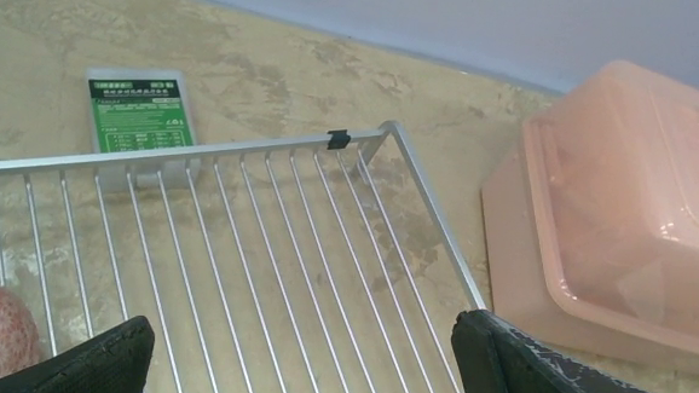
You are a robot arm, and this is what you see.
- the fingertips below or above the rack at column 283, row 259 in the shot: below
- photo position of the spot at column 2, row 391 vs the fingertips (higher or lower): lower
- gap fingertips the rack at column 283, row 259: 33.1 centimeters
